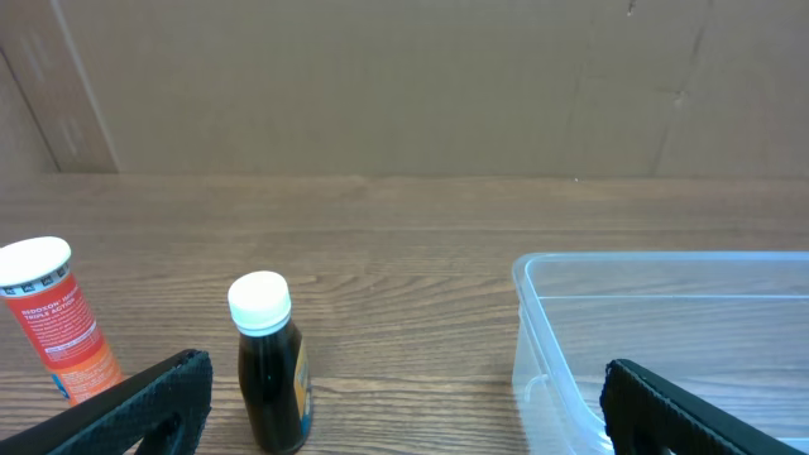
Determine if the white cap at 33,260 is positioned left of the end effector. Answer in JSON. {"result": true}
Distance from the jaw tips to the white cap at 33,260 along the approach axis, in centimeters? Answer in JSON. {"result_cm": 9.0}
